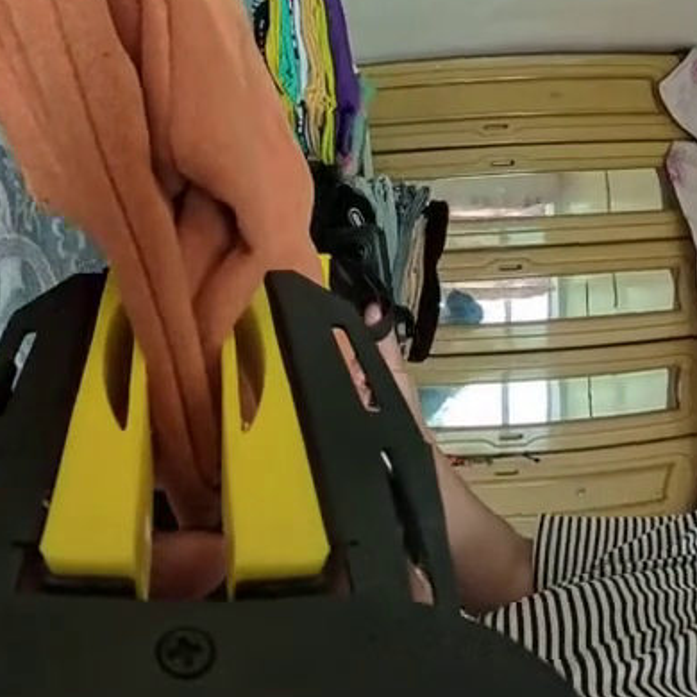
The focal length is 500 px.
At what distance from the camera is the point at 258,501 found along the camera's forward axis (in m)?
0.074

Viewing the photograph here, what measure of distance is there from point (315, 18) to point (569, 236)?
5.046 feet

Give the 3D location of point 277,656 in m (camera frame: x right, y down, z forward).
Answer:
(-0.006, 0.036, 0.053)

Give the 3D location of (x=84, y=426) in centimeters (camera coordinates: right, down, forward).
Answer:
(-4.2, 1.4, 7.3)

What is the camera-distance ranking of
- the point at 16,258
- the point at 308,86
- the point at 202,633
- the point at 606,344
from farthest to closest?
1. the point at 606,344
2. the point at 308,86
3. the point at 16,258
4. the point at 202,633

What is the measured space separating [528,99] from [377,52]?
28.22 inches

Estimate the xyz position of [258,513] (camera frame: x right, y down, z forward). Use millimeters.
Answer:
(-12, 25, 72)

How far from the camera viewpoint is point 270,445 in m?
0.081

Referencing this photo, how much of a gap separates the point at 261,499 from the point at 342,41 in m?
1.326

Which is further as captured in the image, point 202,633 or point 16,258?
point 16,258

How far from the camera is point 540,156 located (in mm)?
2116

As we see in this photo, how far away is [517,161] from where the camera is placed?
6.968 feet

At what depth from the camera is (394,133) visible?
7.000ft

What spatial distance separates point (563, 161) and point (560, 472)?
1364mm

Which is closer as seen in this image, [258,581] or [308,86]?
[258,581]

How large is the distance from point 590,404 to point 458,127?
136.2 cm

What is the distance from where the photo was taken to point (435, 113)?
6.947 feet

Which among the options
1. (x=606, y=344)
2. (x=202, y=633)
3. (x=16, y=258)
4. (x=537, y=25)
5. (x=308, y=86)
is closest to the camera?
(x=202, y=633)

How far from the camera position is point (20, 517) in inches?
2.34

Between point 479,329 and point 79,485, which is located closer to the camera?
point 79,485

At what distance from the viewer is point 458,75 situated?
2.102 m

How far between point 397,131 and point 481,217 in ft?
1.729

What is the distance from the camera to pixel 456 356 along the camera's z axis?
7.541 ft
